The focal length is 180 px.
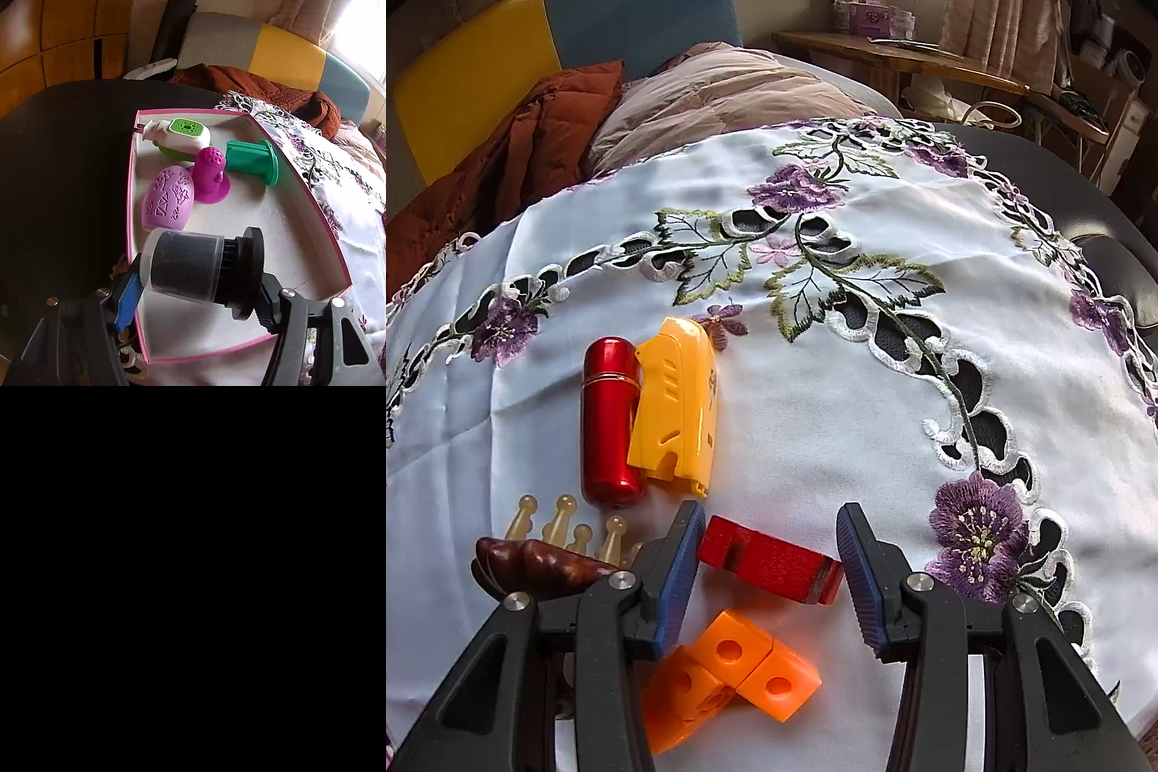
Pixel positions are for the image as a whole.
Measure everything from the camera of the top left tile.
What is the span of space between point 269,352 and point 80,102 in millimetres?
538

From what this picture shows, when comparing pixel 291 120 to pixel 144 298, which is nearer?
pixel 144 298

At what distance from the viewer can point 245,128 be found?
29.6cm

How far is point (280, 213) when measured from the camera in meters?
0.191

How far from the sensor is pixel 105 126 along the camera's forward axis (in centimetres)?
26.8

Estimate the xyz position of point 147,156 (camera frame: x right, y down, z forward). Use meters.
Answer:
(-0.057, -0.047, 0.222)

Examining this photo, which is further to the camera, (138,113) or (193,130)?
(138,113)

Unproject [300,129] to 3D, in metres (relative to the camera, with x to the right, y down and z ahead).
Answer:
(0.273, -0.169, 0.392)

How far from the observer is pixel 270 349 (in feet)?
0.325

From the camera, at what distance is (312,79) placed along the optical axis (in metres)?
0.668

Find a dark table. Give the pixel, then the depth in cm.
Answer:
(51, 166), 19.8 cm

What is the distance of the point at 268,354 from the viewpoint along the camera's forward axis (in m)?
0.096

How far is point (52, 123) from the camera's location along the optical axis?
10.70 inches

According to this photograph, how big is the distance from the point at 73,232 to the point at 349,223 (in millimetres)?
375

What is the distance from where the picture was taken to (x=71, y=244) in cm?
14.0

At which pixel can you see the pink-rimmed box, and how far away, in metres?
[330, 237], 0.146 metres

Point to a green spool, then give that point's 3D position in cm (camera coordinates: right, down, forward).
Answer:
(254, 161), at (7.2, -3.7, 20.7)

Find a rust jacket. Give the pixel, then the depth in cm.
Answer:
[258,83], 66.9 cm

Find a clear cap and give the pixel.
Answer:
(196, 264)

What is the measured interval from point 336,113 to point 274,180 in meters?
0.751

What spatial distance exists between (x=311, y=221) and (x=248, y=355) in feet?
0.503

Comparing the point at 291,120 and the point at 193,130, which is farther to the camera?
the point at 291,120
